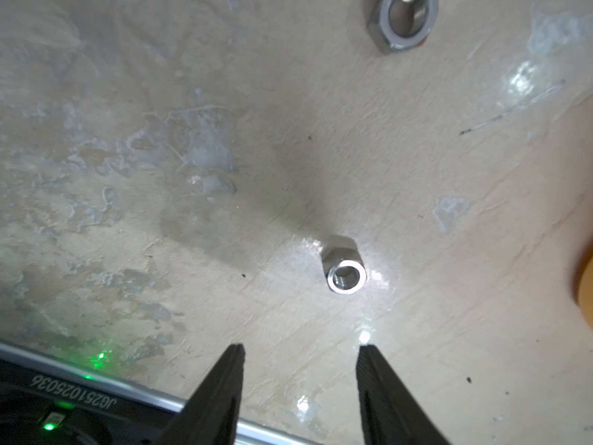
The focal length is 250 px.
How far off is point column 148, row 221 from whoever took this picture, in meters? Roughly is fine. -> 0.11
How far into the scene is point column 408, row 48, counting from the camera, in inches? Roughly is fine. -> 3
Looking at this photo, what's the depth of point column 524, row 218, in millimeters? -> 113
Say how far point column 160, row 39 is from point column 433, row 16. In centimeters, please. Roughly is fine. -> 9
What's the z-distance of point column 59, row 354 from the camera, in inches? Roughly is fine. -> 6
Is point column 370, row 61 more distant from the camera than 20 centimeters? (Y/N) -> N
